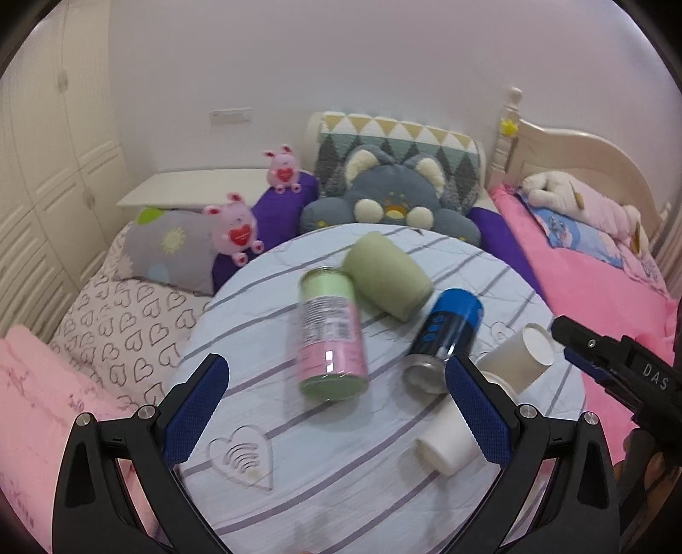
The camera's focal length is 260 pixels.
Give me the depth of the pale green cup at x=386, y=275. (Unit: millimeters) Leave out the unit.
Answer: 289
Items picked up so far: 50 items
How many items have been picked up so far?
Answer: 50 items
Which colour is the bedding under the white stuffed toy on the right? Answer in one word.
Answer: Pink
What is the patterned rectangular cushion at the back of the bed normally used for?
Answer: It is used for resting or leaning against.
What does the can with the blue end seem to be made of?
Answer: It seems to be made of metal.
